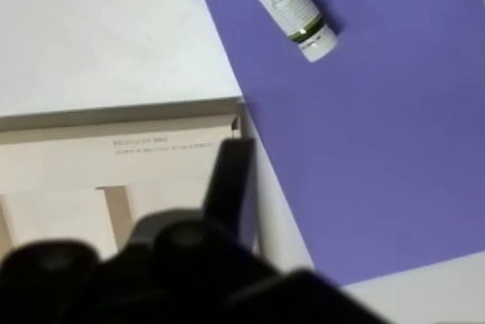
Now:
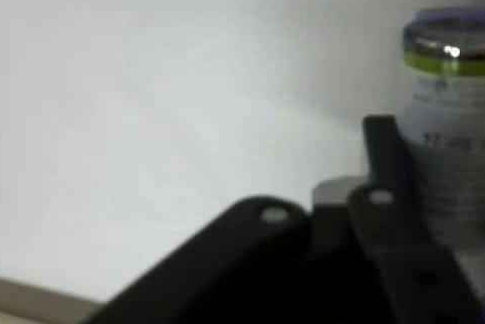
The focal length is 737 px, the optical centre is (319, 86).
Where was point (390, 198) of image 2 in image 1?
on the gripper
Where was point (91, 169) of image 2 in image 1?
[63, 47]
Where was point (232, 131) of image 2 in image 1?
[116, 10]
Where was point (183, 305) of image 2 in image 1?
on the gripper
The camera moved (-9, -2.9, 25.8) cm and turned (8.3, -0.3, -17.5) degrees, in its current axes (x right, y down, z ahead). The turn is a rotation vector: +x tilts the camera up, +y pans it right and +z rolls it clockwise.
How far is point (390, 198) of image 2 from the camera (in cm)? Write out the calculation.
Same point in image 1: it moves with the camera, so can't triangulate
Estimated depth ≈ 12.7 cm
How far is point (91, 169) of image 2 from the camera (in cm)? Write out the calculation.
Same point in image 1: (63, 47)
Lens distortion: small
With the camera's turn undone = (63, 47) rotated by (-8.3, 0.3, 17.5) degrees = (76, 78)
Shift in y = 78 − 169 = -91 px
Pixels from centre = 78 − 86 = -8 px
Depth = (focal length × move down − pixels from centre × move ahead) ÷ shift = (737 × (-2.9) − (-8) × 25.8) ÷ (-91) = (-2137.3 − (-206.4)) ÷ (-91) = -1930.9 ÷ (-91) = 21.2 cm
